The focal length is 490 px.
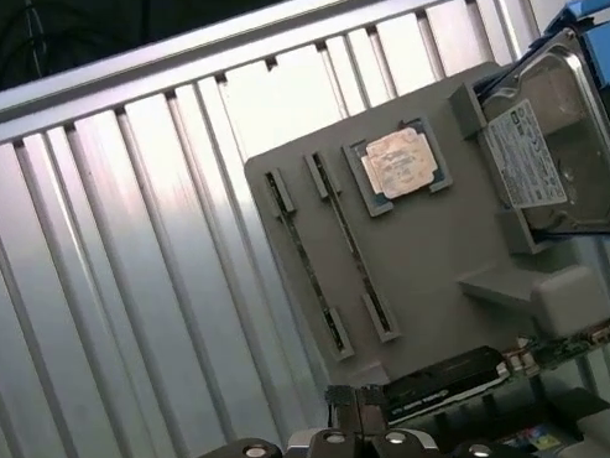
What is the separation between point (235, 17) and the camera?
376 mm

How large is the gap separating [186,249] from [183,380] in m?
0.100

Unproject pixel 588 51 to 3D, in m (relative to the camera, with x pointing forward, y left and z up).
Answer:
(0.215, -0.128, 0.080)

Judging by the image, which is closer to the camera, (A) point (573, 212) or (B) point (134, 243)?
(A) point (573, 212)

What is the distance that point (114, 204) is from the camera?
376 mm

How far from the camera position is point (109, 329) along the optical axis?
1.224ft

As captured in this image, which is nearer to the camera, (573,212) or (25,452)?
(573,212)

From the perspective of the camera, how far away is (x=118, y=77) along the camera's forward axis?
37.7 centimetres

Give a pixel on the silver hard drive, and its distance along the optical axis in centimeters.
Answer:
(559,149), 25.4 centimeters

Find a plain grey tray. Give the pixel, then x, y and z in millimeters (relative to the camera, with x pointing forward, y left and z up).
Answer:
[429, 253], at (360, -94, -18)

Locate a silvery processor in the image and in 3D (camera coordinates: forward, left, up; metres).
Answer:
(399, 164), at (0.350, -0.068, 0.046)

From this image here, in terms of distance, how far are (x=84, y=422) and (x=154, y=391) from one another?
0.058 meters

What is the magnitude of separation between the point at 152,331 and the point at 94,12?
1.126 m

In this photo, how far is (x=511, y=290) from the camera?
276 mm

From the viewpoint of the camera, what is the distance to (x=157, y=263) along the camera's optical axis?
1.225 ft

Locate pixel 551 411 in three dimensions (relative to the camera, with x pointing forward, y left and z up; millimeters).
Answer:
(346, -184, -136)

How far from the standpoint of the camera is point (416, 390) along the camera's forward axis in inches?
11.76

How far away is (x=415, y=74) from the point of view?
372 millimetres

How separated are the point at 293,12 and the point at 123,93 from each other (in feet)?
0.467

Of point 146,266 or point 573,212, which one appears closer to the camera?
point 573,212
